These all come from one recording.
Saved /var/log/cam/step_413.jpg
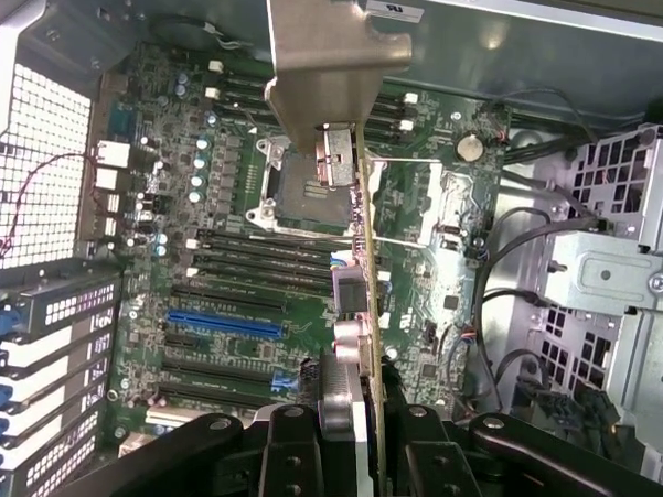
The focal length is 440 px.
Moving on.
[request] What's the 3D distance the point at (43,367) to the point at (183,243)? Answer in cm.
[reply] Roughly 12.6 centimetres in a straight line.
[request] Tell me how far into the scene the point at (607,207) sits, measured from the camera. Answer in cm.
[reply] The depth is 30.5 centimetres.
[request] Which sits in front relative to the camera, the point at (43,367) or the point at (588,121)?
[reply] the point at (43,367)
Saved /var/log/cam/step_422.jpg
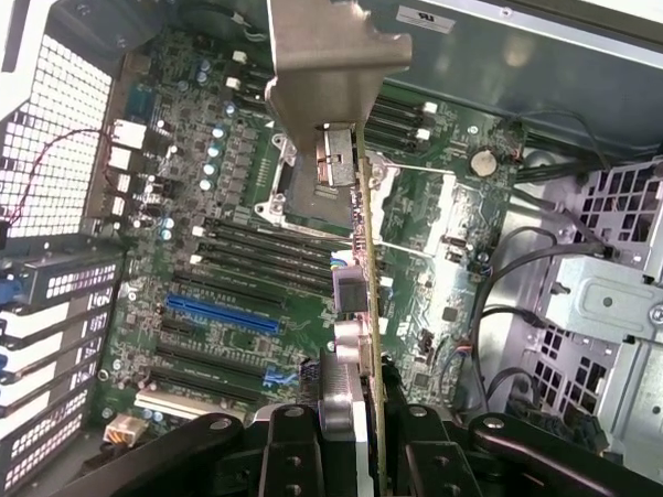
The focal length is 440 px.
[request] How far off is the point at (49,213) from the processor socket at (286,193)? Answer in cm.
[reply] Looks like 15.9 centimetres.
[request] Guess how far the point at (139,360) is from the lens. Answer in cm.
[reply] Depth: 34.9 centimetres.
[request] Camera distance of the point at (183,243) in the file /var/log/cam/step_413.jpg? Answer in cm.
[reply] Approximately 34.2 centimetres.
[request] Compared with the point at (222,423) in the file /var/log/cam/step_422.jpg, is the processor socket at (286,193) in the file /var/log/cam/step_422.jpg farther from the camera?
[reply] yes
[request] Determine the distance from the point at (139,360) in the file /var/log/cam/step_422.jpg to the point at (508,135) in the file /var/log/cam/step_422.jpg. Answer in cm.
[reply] Looks like 34.5 centimetres.
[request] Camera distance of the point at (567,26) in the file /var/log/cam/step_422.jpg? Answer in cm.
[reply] The point at (567,26) in the file /var/log/cam/step_422.jpg sits about 19.2 centimetres away.
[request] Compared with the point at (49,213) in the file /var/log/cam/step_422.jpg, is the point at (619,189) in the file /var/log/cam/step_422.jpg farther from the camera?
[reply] yes
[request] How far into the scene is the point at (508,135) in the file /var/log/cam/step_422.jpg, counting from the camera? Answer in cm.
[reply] Its depth is about 33.9 centimetres.
